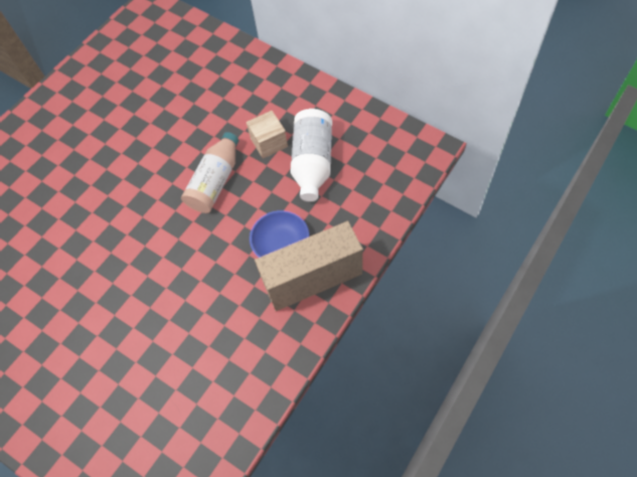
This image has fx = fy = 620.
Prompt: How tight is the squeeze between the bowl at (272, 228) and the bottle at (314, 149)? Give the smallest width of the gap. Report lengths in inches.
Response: about 1.2 inches

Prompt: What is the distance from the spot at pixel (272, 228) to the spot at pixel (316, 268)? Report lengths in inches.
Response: about 6.7 inches

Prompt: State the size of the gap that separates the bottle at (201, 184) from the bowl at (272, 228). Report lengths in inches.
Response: about 3.3 inches

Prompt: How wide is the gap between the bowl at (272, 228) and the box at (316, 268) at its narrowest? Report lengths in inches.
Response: about 0.3 inches

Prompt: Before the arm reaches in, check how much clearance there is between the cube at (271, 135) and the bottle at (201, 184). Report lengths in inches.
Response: about 0.9 inches

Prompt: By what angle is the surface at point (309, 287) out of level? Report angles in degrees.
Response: about 90 degrees

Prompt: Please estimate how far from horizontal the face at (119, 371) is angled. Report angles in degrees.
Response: about 0 degrees

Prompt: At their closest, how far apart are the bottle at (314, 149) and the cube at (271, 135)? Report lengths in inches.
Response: about 0.6 inches

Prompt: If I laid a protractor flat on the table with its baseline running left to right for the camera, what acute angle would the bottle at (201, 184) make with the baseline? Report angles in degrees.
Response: about 69 degrees

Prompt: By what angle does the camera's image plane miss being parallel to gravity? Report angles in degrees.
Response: about 64 degrees

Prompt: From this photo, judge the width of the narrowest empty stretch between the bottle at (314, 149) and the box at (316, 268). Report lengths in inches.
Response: about 3.7 inches

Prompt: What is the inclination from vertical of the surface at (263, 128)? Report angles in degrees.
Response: about 90 degrees

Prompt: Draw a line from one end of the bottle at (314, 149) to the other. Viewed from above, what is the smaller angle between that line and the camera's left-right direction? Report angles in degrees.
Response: about 88 degrees

